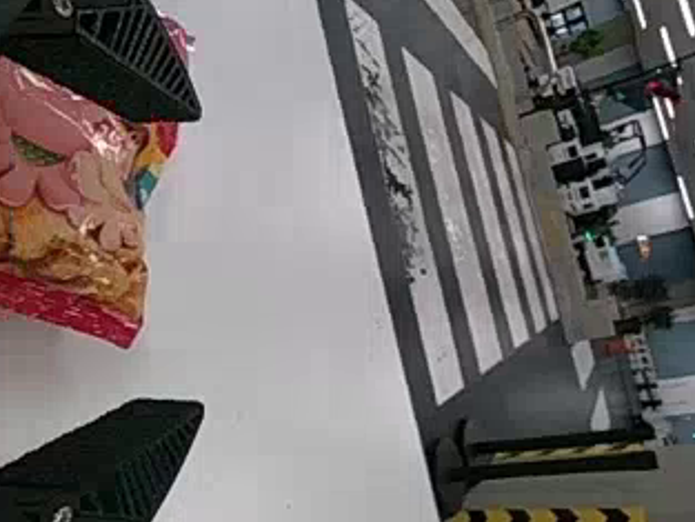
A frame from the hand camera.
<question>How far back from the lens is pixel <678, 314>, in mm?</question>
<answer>11958 mm</answer>
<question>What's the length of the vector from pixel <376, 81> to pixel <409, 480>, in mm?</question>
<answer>2537 mm</answer>
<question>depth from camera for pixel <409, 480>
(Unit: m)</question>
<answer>0.506 m</answer>
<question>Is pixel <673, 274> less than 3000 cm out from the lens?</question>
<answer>Yes</answer>
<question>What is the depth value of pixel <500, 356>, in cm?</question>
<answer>341.7 cm</answer>
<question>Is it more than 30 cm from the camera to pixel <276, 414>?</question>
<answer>Yes</answer>
